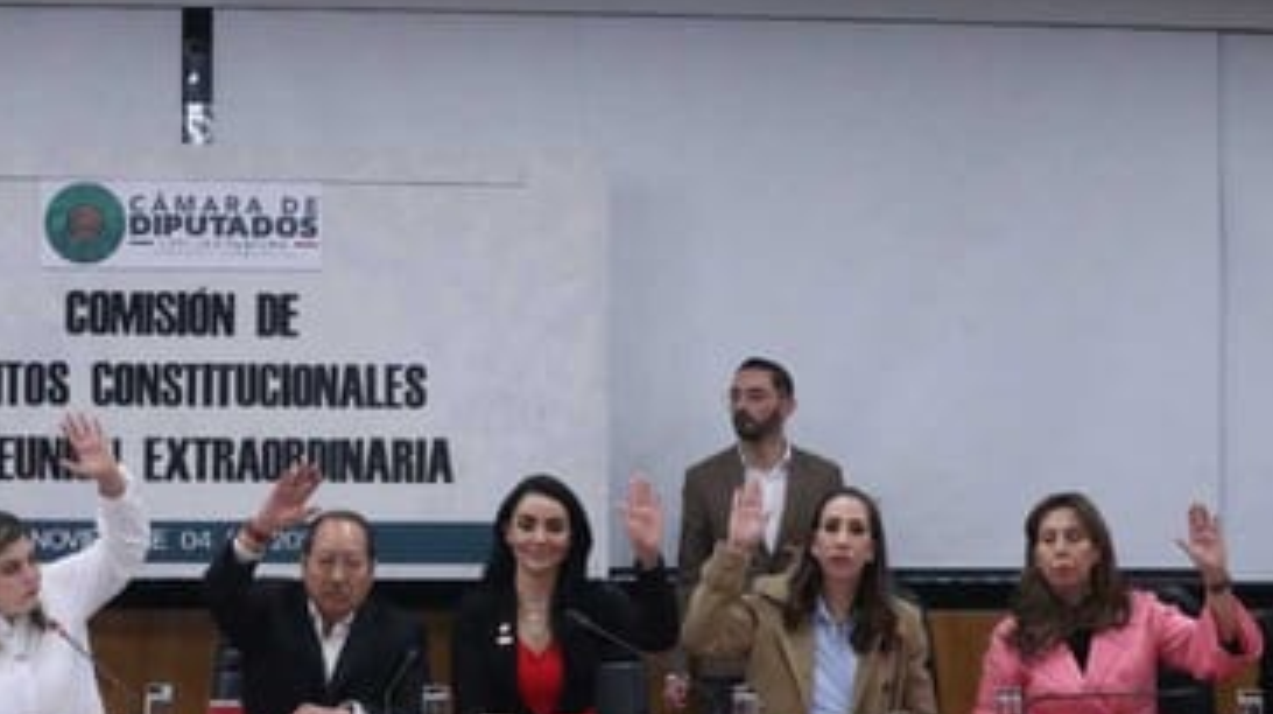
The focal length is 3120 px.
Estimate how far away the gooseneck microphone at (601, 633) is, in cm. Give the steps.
Edge pixels: (575, 605), (637, 660)
True span across the view ~ 17.1 cm
Span in the image = sqrt((637 - 575)**2 + (660 - 605)**2) = 83 px
Depth = focal length * true span / span in the image = 3120 * 17.1 / 83 = 642.8 cm
